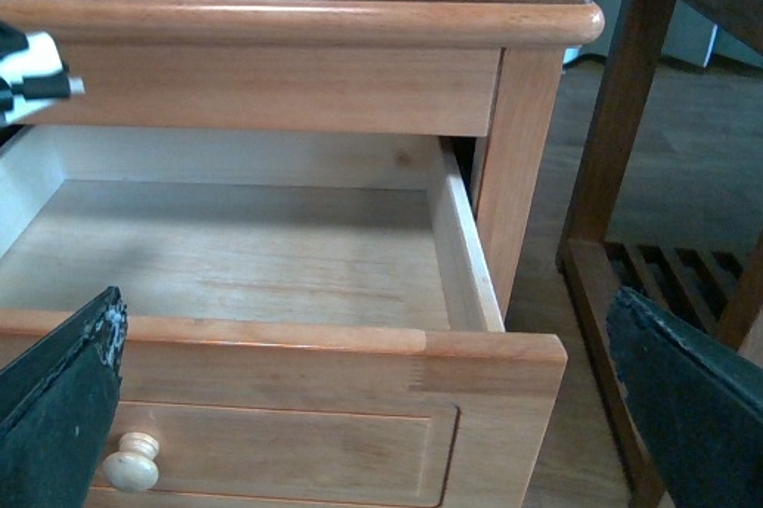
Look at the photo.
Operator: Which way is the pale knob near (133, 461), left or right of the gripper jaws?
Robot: left
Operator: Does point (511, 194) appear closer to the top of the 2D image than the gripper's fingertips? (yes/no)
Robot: yes
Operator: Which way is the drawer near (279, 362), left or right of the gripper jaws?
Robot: left
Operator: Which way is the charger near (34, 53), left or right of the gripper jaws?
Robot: left
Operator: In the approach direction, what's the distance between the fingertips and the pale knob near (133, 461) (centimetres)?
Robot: 8.5cm
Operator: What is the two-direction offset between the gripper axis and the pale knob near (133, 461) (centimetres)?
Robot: left by 8.6cm, then down by 17.4cm
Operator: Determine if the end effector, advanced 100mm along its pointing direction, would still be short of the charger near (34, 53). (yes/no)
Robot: yes
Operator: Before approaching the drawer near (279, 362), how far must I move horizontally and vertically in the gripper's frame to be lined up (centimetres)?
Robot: left by 2.0cm, then down by 12.3cm
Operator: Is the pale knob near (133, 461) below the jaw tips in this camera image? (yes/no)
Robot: yes
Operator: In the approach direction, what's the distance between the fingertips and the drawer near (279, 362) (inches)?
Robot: 3.8in
